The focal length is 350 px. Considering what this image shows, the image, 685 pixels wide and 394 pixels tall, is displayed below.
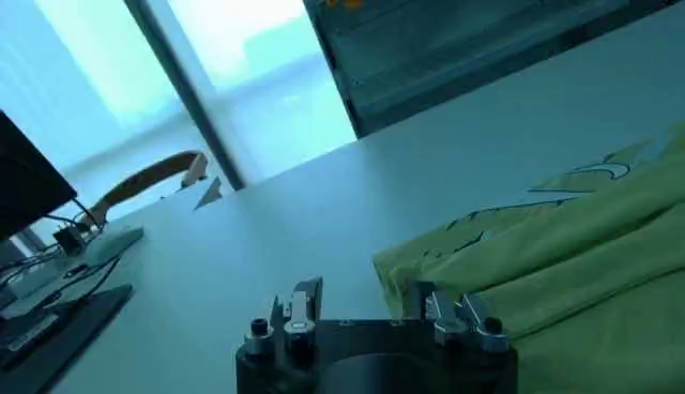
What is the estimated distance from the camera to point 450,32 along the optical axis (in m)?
1.18

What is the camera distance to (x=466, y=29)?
1178 millimetres
